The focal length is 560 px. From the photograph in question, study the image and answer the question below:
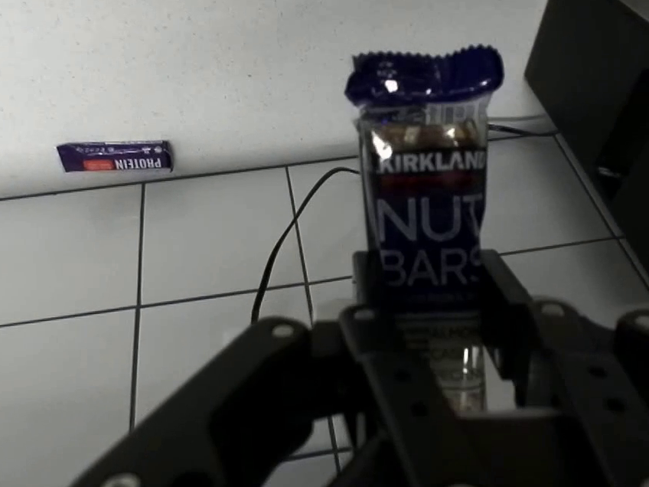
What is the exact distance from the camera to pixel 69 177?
29.73 inches

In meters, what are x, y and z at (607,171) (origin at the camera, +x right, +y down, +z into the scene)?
(0.302, -0.077, 0.594)

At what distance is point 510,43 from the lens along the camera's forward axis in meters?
0.700

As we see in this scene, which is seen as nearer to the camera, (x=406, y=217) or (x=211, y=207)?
(x=406, y=217)

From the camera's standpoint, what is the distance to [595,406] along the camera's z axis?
87 millimetres

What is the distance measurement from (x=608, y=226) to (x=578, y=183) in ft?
0.257

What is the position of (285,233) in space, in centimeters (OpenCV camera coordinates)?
(-5.2, -1.3, 72.9)

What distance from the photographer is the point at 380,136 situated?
0.461 feet

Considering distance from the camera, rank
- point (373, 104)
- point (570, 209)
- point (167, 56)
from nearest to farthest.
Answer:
point (373, 104), point (167, 56), point (570, 209)

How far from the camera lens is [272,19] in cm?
61.8

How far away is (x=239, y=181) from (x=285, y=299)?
206 mm

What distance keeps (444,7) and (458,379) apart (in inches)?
23.10

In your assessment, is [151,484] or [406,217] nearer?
[151,484]

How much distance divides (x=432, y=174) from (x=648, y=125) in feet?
1.571

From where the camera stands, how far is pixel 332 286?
2.243 ft

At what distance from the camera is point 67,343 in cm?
63.8

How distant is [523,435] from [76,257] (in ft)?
2.325

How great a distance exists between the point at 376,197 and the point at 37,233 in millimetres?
704

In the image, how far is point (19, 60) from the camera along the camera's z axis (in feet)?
1.988

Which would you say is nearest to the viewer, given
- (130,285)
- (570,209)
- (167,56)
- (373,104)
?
(373,104)

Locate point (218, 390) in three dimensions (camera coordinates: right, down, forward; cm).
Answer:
(-1.9, 2.6, 10.1)

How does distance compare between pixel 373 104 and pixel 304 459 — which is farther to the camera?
pixel 304 459

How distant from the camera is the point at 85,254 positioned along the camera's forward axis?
712mm
